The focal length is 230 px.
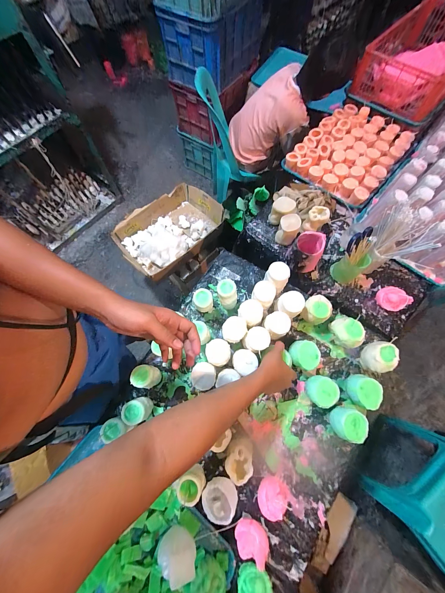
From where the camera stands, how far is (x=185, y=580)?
42.9cm

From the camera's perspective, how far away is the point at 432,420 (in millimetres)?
1192

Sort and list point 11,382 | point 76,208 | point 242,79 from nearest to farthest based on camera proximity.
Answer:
point 11,382 < point 242,79 < point 76,208

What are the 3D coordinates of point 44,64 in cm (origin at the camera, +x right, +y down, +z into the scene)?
(-74.0, -96.8, 94.7)

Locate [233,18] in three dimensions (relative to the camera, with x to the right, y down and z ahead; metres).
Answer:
(0.054, -1.338, 1.095)

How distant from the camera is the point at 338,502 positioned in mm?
1091

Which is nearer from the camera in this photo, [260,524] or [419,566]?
[260,524]

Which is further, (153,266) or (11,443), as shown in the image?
(153,266)

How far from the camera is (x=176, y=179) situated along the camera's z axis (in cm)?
172.9

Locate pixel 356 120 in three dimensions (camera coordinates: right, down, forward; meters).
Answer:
(0.526, -0.690, 0.893)

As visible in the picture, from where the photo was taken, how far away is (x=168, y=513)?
514 mm

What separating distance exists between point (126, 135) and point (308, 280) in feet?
5.93

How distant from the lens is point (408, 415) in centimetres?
120.5

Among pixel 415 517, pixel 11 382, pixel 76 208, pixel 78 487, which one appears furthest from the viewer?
pixel 76 208

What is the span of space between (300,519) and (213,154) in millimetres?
1705

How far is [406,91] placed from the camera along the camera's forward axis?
844mm

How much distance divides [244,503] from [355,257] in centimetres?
67.2

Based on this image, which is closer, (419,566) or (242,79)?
(419,566)

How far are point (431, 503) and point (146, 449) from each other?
103.5 centimetres

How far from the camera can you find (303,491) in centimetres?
53.5

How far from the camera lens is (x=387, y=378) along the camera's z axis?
4.055ft

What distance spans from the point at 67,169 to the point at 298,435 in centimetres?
189.1

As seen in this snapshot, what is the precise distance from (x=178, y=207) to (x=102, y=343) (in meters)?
0.94
